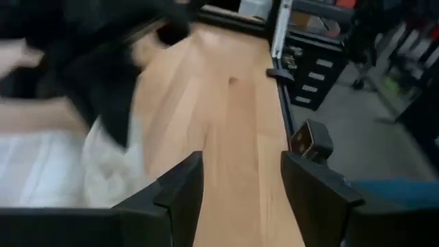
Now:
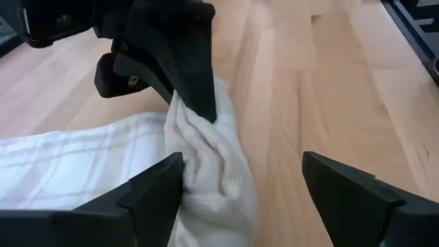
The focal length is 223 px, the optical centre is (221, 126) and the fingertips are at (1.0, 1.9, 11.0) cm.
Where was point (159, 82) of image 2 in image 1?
[85, 109]
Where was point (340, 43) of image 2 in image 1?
[243, 107]
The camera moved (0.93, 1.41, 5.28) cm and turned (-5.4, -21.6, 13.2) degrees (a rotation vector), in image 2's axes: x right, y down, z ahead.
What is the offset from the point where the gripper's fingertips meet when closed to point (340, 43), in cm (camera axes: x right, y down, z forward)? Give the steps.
Match in image 1: (243, 107)
Lens distortion: small
Without the rotation = (243, 107) rotated by (5.4, 21.6, -13.2) degrees = (327, 66)
Disparity in y = 66 − 43 = 23 px
Pixels from centre = 66 − 126 = -60 px
Depth = (focal length × move down − pixels from centre × move ahead) ÷ disparity = (223 × 1.41 − (-60) × 5.28) ÷ 23 = (314.43 − (-316.8)) ÷ 23 = 631.23 ÷ 23 = 27.4 cm
Right of the camera ≈ 14.8 cm
Down from the camera ≈ -10.3 cm
Offset = (right, down, depth) − fingertips = (14.8, -10.3, 27.4) − (1.0, 1.9, 11.0) = (13.8, -12.2, 16.4) cm
Would the fingertips close on that exact spot? no
